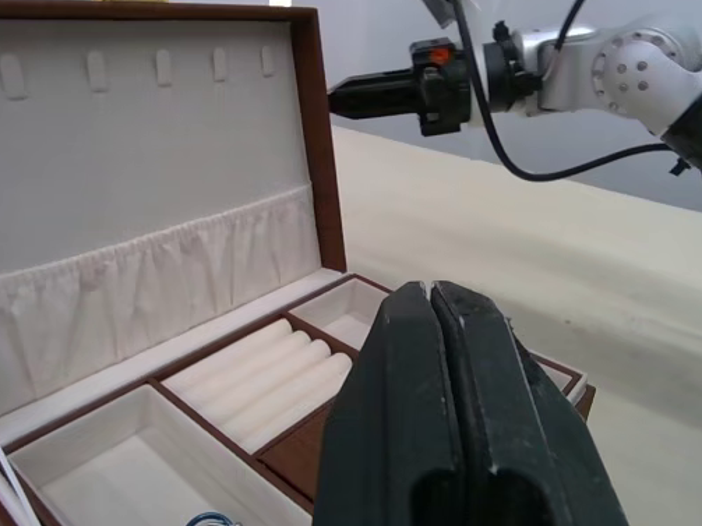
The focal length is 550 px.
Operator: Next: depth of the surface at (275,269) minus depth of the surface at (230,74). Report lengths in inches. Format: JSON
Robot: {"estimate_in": 1.9}
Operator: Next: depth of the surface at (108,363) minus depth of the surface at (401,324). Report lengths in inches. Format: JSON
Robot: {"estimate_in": 8.0}
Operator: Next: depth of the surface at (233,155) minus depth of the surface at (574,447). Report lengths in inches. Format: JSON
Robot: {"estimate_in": 9.9}
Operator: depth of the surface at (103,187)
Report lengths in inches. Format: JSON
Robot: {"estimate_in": 10.4}
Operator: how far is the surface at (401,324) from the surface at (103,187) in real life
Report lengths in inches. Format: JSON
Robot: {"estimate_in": 9.0}
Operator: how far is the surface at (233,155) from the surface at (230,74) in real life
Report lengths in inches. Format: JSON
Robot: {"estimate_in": 1.7}
